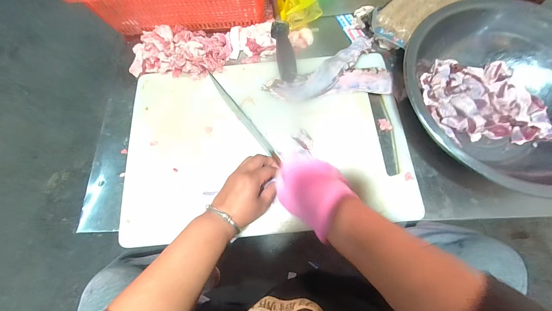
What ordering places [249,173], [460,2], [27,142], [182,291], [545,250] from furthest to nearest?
1. [27,142]
2. [545,250]
3. [460,2]
4. [249,173]
5. [182,291]

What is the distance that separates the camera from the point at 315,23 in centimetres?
49.9

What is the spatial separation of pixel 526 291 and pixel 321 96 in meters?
0.418

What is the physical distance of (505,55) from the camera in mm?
442

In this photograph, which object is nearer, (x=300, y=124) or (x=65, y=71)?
(x=300, y=124)

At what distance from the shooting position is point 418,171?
1.318 feet

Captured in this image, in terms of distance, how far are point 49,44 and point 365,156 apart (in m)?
1.407

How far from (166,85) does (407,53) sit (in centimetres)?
42.6

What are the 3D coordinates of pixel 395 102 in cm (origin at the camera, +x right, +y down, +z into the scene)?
(21.8, -9.6, 43.1)

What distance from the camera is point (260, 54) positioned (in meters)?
0.469

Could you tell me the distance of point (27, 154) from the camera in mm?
813

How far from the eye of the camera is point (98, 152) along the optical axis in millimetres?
428

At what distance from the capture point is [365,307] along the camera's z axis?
0.296 m

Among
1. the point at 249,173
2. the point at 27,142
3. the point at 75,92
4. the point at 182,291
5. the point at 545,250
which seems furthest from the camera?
the point at 75,92

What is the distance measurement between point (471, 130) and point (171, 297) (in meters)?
0.492

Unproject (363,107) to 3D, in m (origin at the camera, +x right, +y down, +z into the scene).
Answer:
(0.157, -0.086, 0.427)

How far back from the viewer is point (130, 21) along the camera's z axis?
46.1 centimetres

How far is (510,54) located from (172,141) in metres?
0.636

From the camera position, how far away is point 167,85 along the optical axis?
454 mm

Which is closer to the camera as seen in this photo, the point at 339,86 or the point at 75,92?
the point at 339,86

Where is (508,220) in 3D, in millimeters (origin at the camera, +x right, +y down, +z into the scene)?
(755, 211, 770)

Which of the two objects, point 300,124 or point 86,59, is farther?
point 86,59
